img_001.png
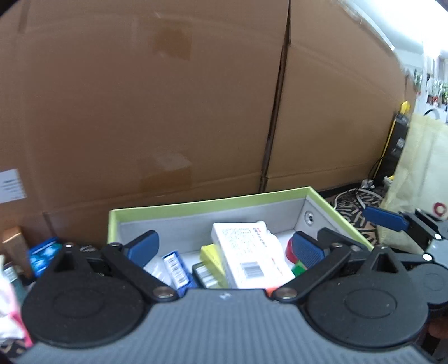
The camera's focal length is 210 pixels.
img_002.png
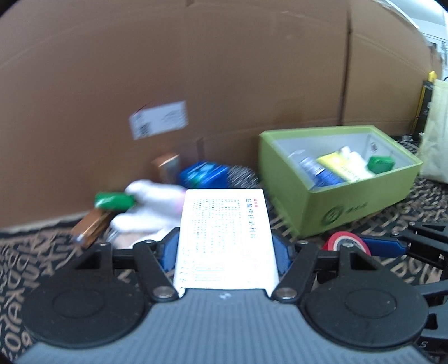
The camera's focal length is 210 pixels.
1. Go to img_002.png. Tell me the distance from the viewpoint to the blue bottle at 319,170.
29.8 cm
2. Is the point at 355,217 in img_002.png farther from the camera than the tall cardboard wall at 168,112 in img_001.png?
yes
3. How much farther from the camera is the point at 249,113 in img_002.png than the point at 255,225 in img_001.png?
7.2 cm
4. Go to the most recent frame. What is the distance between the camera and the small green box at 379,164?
31.2 cm
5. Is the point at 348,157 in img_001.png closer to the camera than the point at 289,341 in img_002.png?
no
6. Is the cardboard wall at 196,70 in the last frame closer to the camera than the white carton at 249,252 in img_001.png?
no
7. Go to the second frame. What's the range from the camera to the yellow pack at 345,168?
32.8 cm
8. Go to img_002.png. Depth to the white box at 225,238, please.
12.6 cm
